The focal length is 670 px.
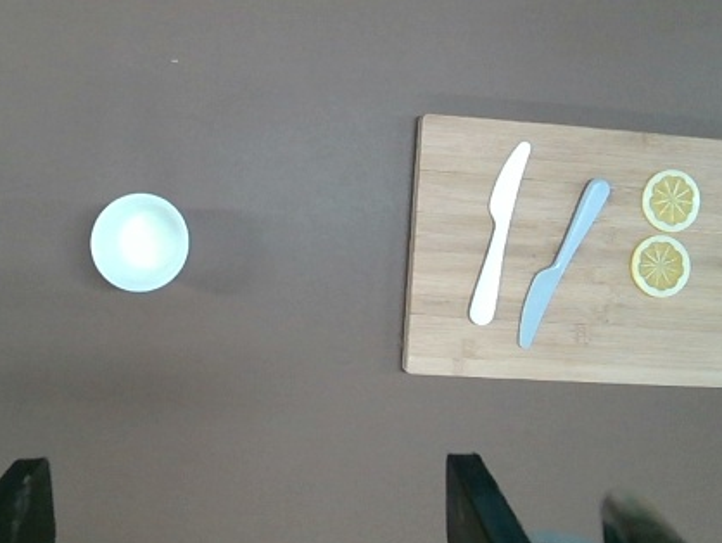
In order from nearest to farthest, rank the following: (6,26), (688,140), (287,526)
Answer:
(6,26) < (287,526) < (688,140)

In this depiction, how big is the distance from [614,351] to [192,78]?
471 mm

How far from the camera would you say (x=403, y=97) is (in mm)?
621

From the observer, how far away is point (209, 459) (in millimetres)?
607

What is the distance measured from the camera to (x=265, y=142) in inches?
23.59

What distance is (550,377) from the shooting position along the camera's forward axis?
657 mm

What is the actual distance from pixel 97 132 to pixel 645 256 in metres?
0.524

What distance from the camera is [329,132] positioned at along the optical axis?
60.9 cm

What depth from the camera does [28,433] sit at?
575 millimetres

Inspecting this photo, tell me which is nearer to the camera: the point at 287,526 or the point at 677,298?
the point at 287,526

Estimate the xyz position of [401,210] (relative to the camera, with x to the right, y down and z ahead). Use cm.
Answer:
(3.6, -5.8, 62.7)

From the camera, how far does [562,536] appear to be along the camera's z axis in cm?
67.5

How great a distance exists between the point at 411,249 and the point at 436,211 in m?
0.041

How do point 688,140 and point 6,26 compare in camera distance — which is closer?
point 6,26

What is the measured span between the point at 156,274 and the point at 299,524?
0.268 meters

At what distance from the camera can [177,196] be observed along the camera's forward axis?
58.8cm

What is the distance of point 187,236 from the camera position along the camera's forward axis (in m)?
0.548

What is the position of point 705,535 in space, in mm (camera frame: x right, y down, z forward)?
(332, 255, 704)

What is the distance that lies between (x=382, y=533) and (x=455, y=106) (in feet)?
1.323

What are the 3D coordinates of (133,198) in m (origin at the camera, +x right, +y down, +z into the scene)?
(-0.189, -0.061, 0.536)

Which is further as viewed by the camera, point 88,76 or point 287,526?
point 287,526

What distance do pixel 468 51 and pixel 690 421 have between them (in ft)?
1.371

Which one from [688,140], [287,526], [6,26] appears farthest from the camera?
[688,140]
